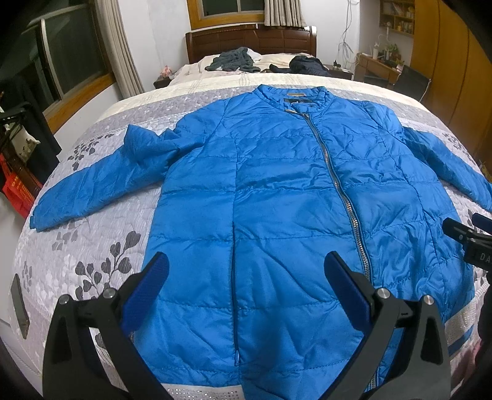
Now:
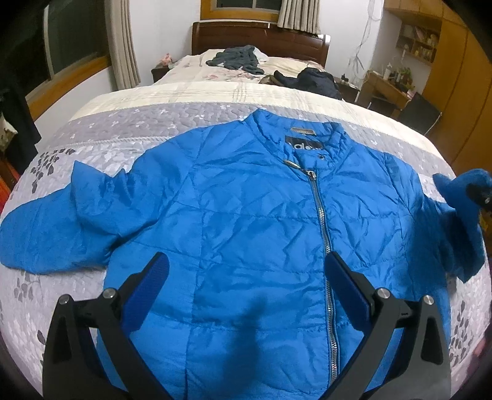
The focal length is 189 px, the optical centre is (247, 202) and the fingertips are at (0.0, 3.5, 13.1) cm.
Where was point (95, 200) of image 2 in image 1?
[154, 138]
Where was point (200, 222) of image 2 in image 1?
[233, 143]
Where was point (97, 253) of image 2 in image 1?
[157, 166]
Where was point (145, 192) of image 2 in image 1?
[189, 135]
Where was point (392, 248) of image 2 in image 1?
[378, 152]
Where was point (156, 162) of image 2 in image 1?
[195, 119]
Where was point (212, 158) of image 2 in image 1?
[234, 113]
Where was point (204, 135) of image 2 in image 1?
[226, 102]
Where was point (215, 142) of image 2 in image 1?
[234, 105]
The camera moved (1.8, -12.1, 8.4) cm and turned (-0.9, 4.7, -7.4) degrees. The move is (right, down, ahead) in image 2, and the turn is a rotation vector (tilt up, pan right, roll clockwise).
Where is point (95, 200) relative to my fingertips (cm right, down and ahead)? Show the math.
Match in image 1: (154, 138)
Lens distortion: too large to triangulate
Estimated depth: about 16.3 cm
Right of the camera: about -17.1 cm
Down from the camera: about -0.1 cm
From the fingertips = (right, down, depth) - fingertips = (-17.1, -0.1, 16.3) - (0.0, 3.5, 13.1) = (-17.1, -3.6, 3.2) cm
Is that point where the fingertips would close? no
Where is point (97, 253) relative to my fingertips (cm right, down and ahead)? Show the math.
Match in image 1: (157, 166)
Lens distortion: too large to triangulate
Estimated depth: about 14.3 cm
Right of the camera: about -15.3 cm
Down from the camera: about 5.3 cm
From the fingertips = (right, down, depth) - fingertips = (-15.3, 5.3, 14.3) - (0.0, 3.5, 13.1) = (-15.3, 1.8, 1.2) cm
Is that point where the fingertips would close? no
